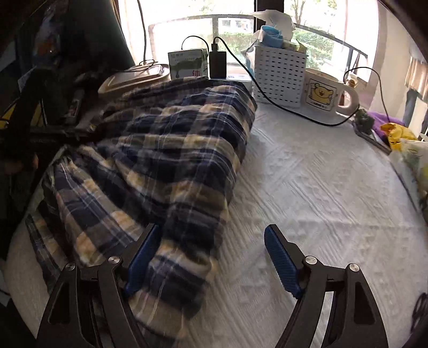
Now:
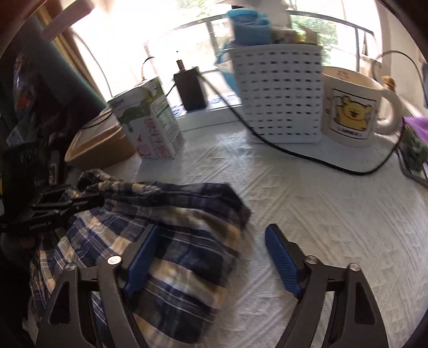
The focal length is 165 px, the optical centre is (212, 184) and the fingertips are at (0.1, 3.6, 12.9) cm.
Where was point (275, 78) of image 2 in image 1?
[279, 66]
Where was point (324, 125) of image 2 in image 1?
[302, 99]
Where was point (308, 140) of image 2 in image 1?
[292, 105]
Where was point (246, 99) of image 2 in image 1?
[260, 74]
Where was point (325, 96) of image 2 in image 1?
[305, 82]
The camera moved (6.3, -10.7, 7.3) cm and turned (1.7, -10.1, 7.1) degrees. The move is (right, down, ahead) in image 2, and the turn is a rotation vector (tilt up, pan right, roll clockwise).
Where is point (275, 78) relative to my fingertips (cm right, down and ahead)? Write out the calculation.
Match in image 1: (279, 66)
Lens distortion: too large to triangulate
Depth by eye: about 11.4 cm
Right of the camera: about 5.5 cm
Down from the camera: about -9.2 cm
Offset = (right, down, depth) - fingertips = (5.5, -9.2, 11.4) - (0.1, 3.6, 12.9) = (5.4, -12.8, -1.5) cm
Between the fingers? no
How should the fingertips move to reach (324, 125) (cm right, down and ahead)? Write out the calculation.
Match in image 1: (302, 99)
Lens distortion: too large to triangulate
Depth by eye: about 15.0 cm
Right of the camera: about 12.9 cm
Down from the camera: about -6.7 cm
Offset = (right, down, depth) - fingertips = (12.9, -6.7, 15.0) - (0.1, 3.6, 12.9) = (12.8, -10.3, 2.1) cm
Between the fingers? no
